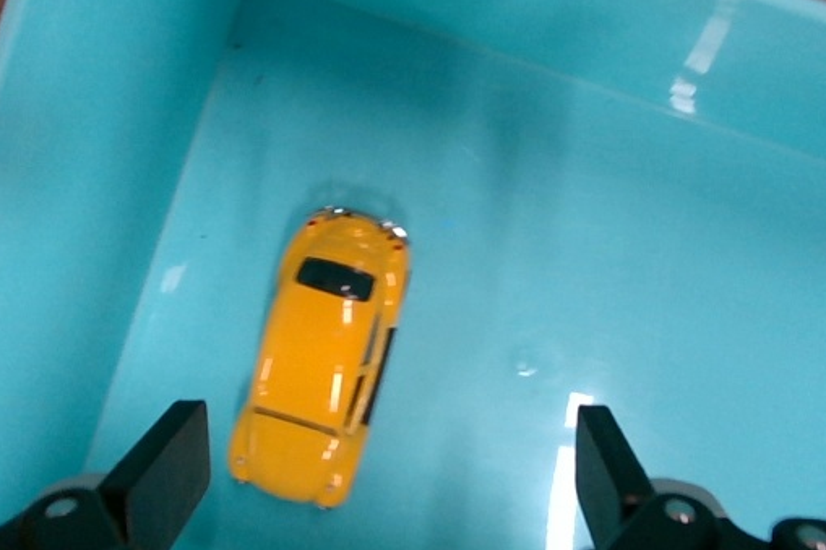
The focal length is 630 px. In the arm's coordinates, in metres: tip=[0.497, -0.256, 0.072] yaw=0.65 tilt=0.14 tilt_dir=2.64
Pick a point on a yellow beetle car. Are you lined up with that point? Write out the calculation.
Yellow beetle car: at (302, 424)
Spot straight below the gripper: (421, 346)
Error right in the picture ≈ -0.038 m
Error up in the picture ≈ -0.019 m
Picture right, in the arm's axes = (cos(yaw), sin(yaw)) = (cos(0.65), sin(0.65)) = (0.796, 0.605)
Picture up, in the arm's axes = (-sin(yaw), cos(yaw)) = (-0.605, 0.796)
Move = error right × picture right + error up × picture up = -0.038 × (0.796, 0.605) + (-0.019) × (-0.605, 0.796) = (-0.019, -0.038) m
Goal = tip + move = (0.497, -0.256) + (-0.019, -0.038) = (0.478, -0.294) m
Length of the move = √((-0.019)² + (-0.038)²) = 0.042 m
Lined up (within 0.02 m)? 0.042 ≥ 0.02, so no
